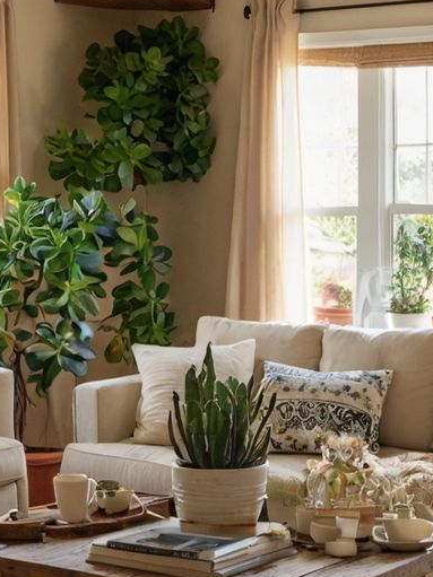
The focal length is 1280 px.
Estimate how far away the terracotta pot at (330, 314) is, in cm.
603.5
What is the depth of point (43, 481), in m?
5.38
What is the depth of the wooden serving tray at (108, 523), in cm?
341.4
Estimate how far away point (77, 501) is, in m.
3.44
